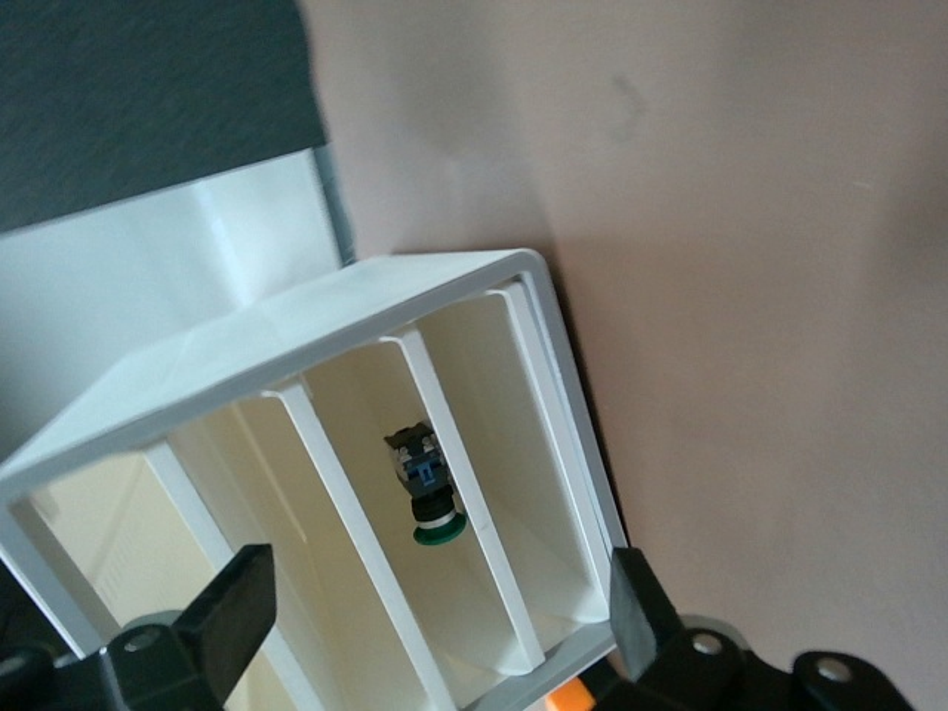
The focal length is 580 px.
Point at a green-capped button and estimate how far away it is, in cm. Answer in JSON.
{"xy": [427, 498], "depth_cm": 38.9}
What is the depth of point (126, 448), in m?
0.267
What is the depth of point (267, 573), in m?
0.146
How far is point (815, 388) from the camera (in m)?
0.202
